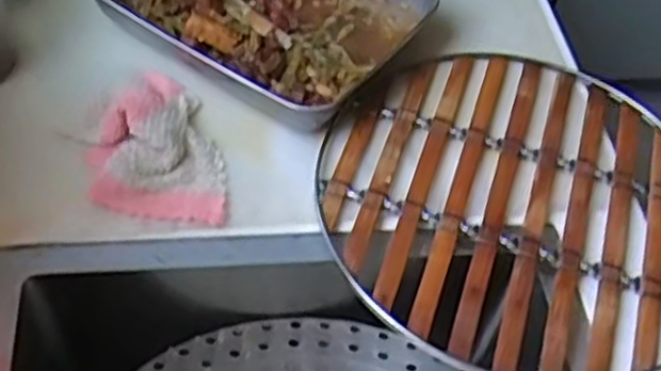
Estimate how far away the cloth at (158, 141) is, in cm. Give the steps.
Endpoints: (158, 73), (158, 222)
Real size: about 11.2 cm
Apparent size = 222 - 73 = 149 px
Focal length: about 800 px
Depth = focal length * real size / apparent size = 800 * 11.2 / 149 = 60.1 cm
